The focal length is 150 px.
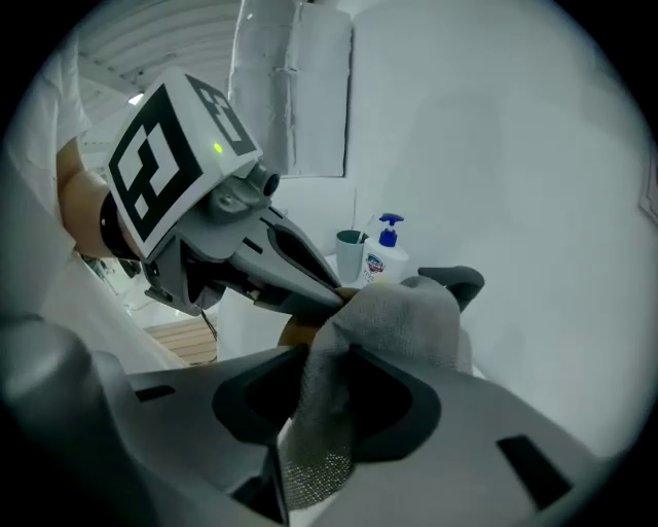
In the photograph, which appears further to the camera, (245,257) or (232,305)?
(232,305)

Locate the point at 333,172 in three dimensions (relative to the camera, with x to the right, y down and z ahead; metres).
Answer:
(0.014, -0.324, 0.492)

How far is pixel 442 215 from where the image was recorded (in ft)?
0.833

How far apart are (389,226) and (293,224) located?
0.185m

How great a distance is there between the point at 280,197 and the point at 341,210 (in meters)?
0.205

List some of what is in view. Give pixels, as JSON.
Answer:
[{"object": "grey cloth", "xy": [396, 314]}]

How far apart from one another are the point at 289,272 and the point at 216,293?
6.9cm

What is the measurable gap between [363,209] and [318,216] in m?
0.148

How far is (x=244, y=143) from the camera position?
6.9 centimetres

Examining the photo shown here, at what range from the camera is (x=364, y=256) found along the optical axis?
31.8 centimetres

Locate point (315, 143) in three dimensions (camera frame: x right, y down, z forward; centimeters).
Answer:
(-4.6, -38.5, 41.5)

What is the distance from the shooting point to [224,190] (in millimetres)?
67

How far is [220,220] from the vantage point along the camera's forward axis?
2.71 inches

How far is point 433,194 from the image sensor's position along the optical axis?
0.260 metres

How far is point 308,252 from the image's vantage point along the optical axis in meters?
0.140

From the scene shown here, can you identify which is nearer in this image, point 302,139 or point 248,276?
point 248,276

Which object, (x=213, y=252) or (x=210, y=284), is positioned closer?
(x=213, y=252)

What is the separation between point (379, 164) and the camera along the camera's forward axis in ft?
1.193
